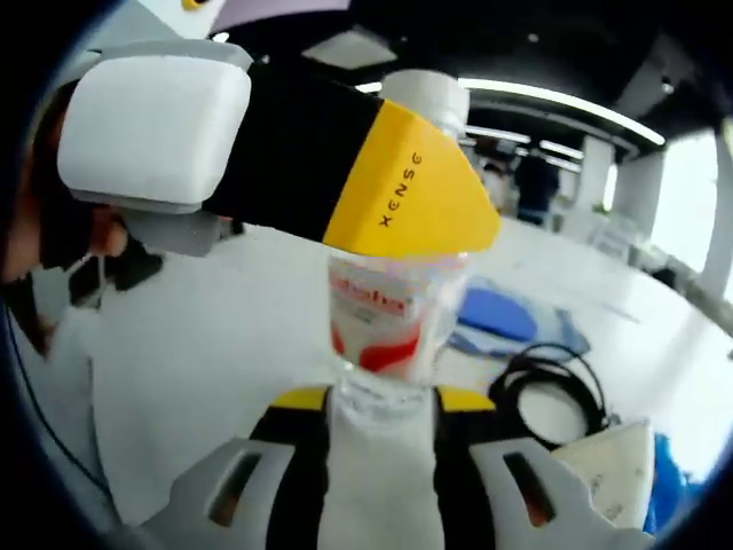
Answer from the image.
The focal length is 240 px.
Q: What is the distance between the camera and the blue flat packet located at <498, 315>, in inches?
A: 9.0 inches
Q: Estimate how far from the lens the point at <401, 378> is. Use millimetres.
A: 93 millimetres
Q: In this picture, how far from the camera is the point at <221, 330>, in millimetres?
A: 189 millimetres
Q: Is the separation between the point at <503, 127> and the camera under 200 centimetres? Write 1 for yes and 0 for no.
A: 0
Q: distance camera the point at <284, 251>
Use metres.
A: 0.366 metres
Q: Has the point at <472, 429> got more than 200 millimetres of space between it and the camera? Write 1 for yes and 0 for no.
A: 0
